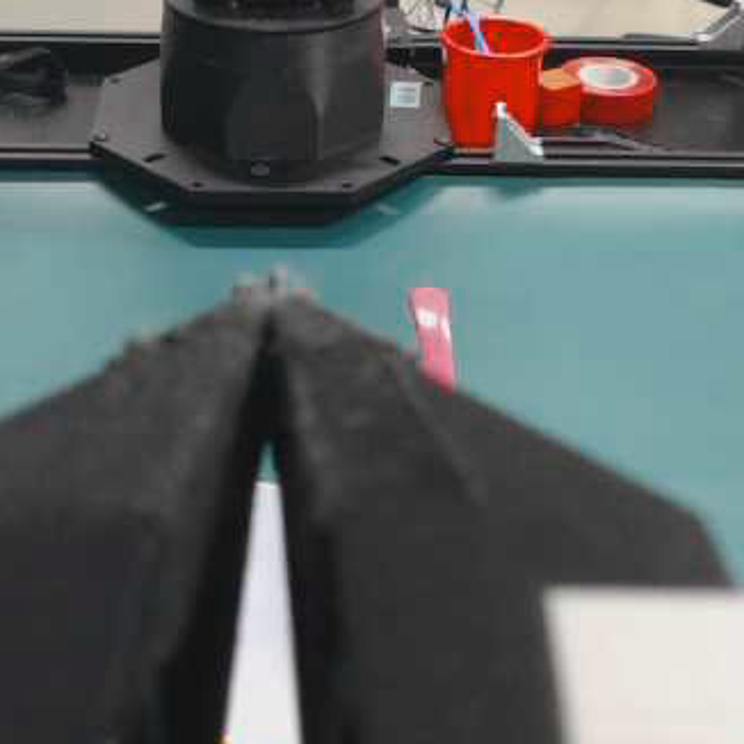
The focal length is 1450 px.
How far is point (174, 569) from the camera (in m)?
0.07
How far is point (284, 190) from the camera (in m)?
0.77
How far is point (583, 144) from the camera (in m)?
0.88
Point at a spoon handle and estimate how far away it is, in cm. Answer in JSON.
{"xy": [430, 338], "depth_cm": 67.6}
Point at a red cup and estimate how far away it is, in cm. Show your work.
Pixel: (494, 83)
Endpoints: (443, 82), (539, 82)
Span in pixels = 539 − 443 = 96 px
True span ≈ 5.7 cm
Distance = focal length × true span ÷ span in pixels = 1450 × 5.7 ÷ 96 = 86.1 cm
